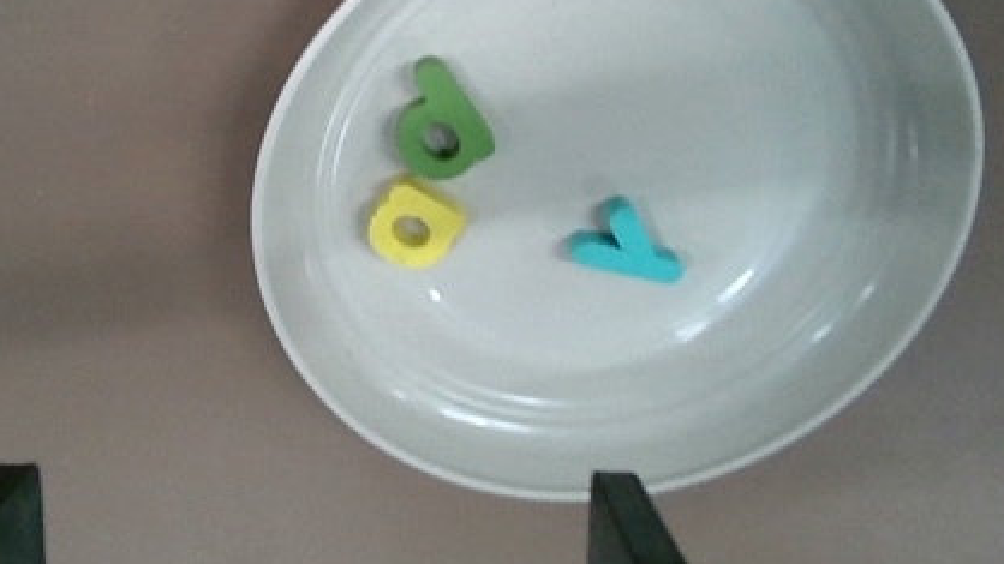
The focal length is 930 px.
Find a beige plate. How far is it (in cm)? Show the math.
Position in the image: (813, 54)
Edges: (264, 302), (970, 67)
Span in pixels = sqrt((970 - 264)^2 + (302 - 67)^2) = 744 px
Real span ≈ 19.4 cm
Depth = focal length * real span / span in pixels = 930 * 19.4 / 744 = 24.2 cm
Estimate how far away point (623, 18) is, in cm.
24.8
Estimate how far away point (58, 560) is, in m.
0.342
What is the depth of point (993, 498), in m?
0.336
